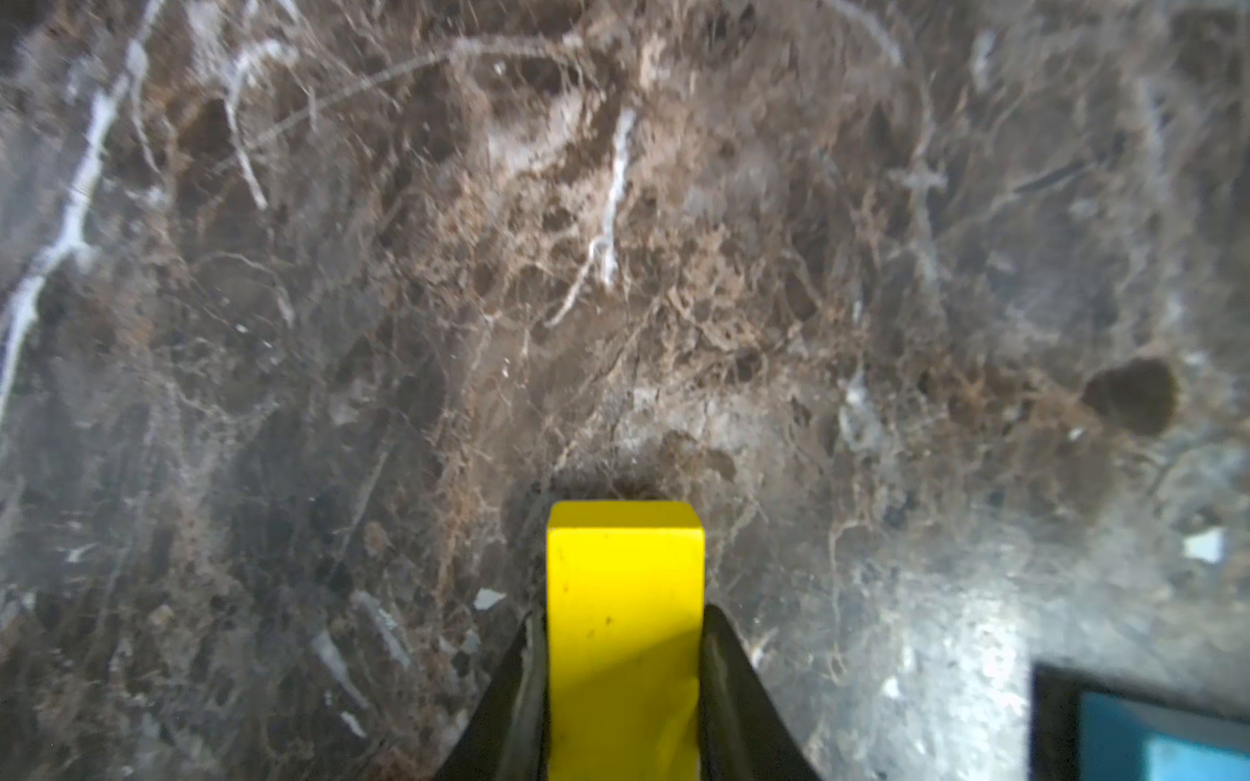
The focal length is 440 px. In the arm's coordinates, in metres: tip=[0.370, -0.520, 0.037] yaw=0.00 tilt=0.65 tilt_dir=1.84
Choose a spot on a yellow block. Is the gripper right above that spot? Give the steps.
Yellow block: at (622, 548)
Where the gripper would land: (614, 626)
Error right in the picture ~ 0.005 m
Error up in the picture ~ 0.019 m
Picture right, in the arm's axes = (cos(yaw), sin(yaw)) = (cos(0.00), sin(0.00)) = (1.000, 0.000)
Picture up, in the arm's axes = (-sin(yaw), cos(yaw)) = (0.000, 1.000)
Move = error right * picture right + error up * picture up = 0.005 * (1.000, 0.000) + 0.019 * (0.000, 1.000) = (0.005, 0.019) m
Goal = tip + move = (0.370, -0.520) + (0.005, 0.019) = (0.375, -0.501) m
Distance to move = sqrt(0.005**2 + 0.019**2) = 0.01965 m
Lined up (within 0.02 m)? 0.01965 < 0.02, so yes
